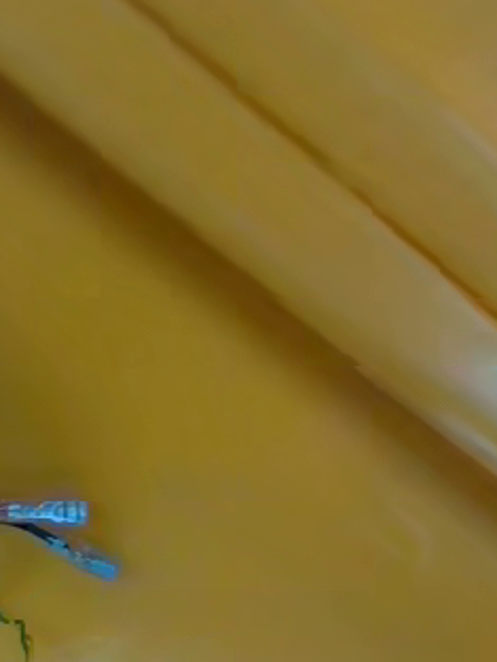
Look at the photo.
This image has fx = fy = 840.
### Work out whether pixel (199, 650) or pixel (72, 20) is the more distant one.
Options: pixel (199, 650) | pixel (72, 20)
pixel (199, 650)

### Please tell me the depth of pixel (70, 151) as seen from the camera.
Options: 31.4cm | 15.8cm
15.8cm

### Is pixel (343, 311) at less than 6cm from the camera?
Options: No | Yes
No

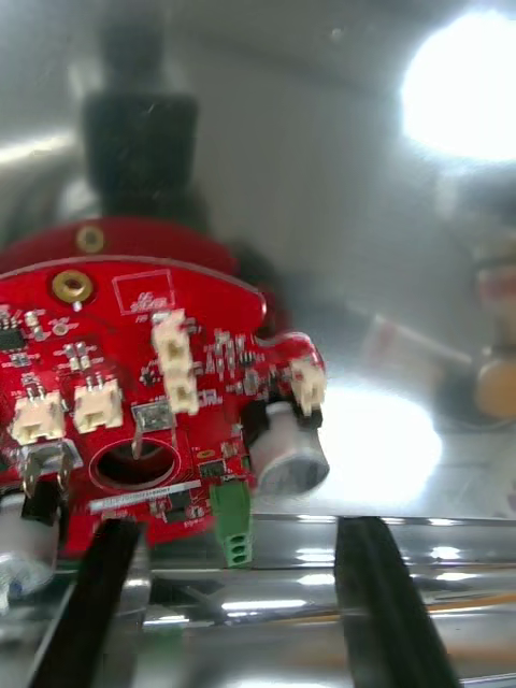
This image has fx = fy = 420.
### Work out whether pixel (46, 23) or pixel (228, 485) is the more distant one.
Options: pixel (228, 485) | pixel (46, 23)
pixel (228, 485)

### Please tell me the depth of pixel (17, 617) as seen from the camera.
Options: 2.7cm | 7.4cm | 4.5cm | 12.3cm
12.3cm

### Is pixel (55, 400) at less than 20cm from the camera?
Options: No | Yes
Yes

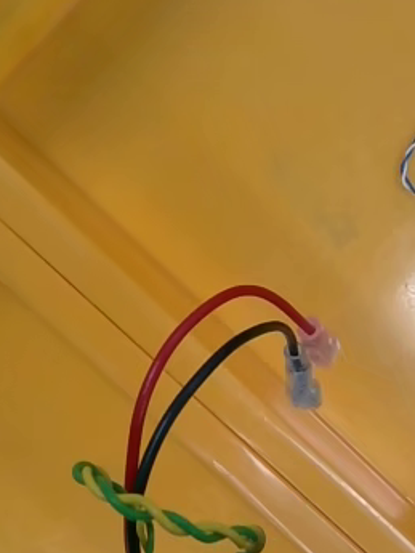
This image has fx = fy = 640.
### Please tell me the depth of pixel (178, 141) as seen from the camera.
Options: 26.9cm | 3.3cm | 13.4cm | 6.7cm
26.9cm

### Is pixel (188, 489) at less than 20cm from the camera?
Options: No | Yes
No

